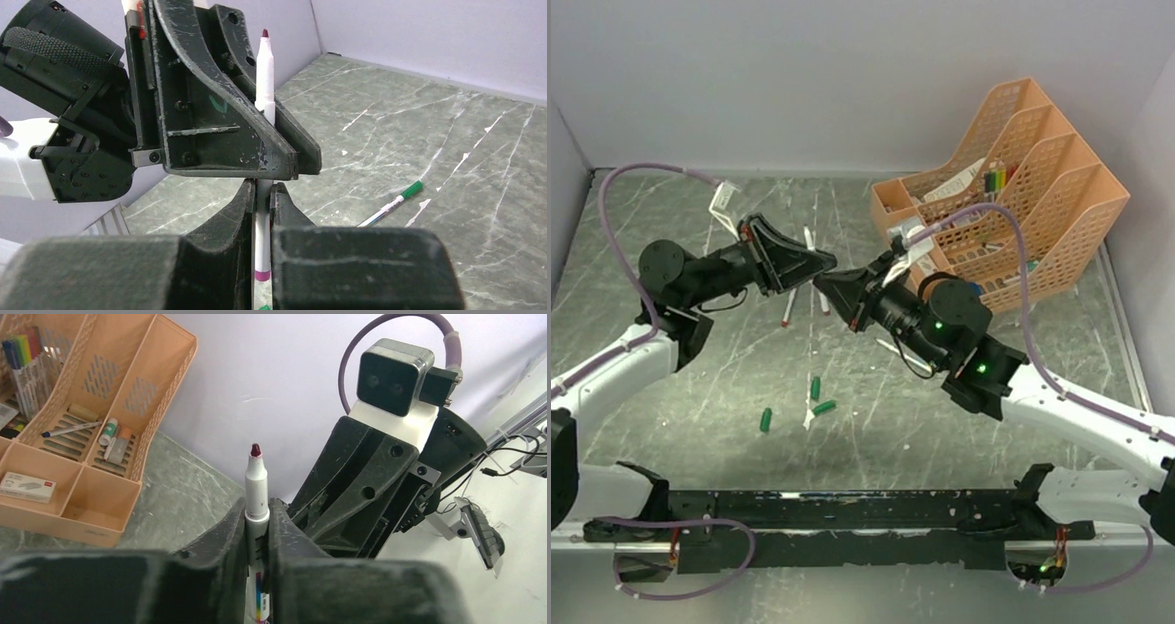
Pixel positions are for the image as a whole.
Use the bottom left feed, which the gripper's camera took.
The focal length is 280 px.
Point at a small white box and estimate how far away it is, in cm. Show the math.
Position in the image: (25, 487)
Edges: (24, 499), (29, 476)
Apparent span = sqrt((29 - 24)^2 + (499 - 476)^2) = 24 px
Real span ≈ 3.3 cm
Distance from the camera = focal length * real span / apparent span = 280 * 3.3 / 24 = 38.5 cm
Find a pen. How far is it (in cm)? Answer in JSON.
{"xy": [256, 485], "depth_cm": 9.8}
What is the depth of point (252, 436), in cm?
78.2
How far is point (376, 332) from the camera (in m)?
0.641
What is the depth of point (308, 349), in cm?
66.7
